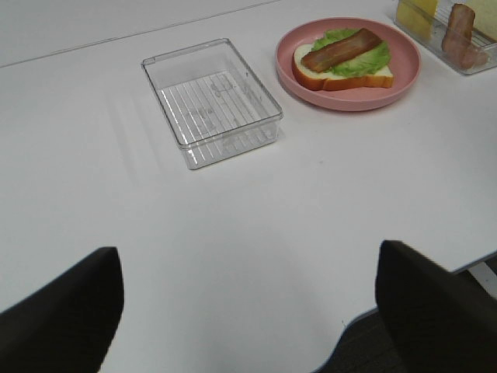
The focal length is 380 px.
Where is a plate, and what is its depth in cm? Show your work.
Pixel: (404, 65)
Opposite edges: (276, 64), (420, 64)
Size in the image = 420 - 276 = 144 px
Actual size ≈ 20.3 cm
Distance = focal length × actual size / size in the image = 380 × 20.3 / 144 = 53.6 cm
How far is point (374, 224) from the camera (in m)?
0.411
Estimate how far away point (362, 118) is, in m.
0.519
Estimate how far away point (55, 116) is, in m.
0.540
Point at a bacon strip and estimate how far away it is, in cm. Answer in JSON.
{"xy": [347, 48], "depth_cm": 56.3}
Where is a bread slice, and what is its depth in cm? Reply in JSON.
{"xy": [313, 81], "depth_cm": 54.6}
